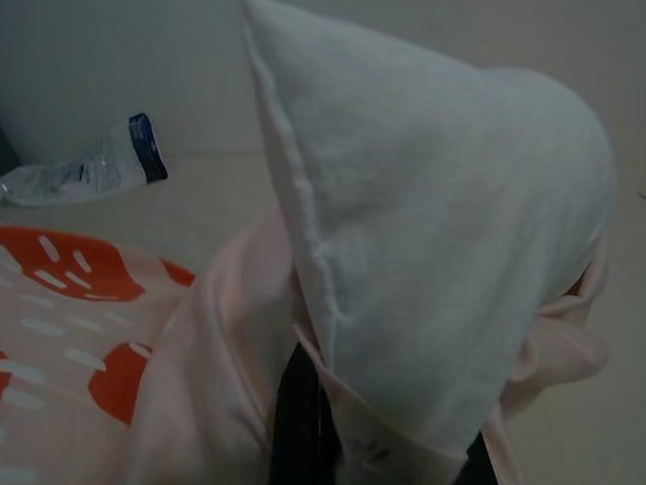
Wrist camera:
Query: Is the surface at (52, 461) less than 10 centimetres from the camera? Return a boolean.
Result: false
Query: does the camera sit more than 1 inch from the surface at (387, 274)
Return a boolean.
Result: true
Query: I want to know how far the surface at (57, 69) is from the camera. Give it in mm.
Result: 848 millimetres
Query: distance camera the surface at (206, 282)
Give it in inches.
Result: 5.4 inches
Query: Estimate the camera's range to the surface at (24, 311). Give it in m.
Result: 0.185 metres
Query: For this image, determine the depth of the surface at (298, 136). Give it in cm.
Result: 6.1 centimetres
